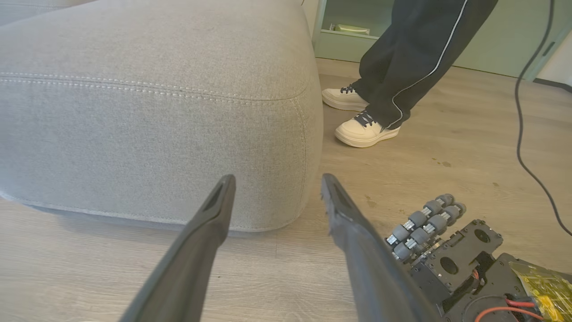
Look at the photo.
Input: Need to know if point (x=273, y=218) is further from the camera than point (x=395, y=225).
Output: no
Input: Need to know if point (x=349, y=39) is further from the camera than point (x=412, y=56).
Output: yes
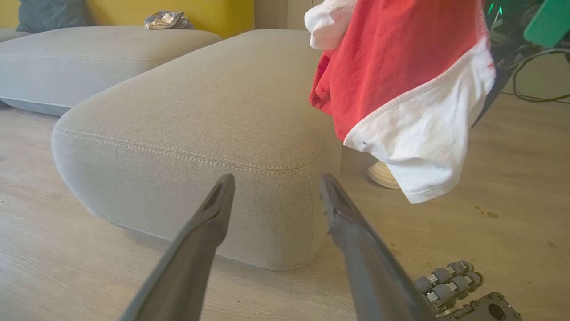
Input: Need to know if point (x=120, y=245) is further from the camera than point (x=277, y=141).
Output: yes
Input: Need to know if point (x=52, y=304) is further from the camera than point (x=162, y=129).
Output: yes
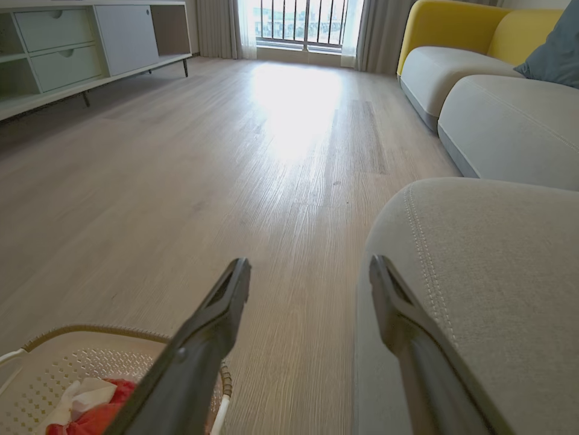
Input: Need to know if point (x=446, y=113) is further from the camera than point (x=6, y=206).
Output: yes
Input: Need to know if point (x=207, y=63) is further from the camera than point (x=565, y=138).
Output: yes
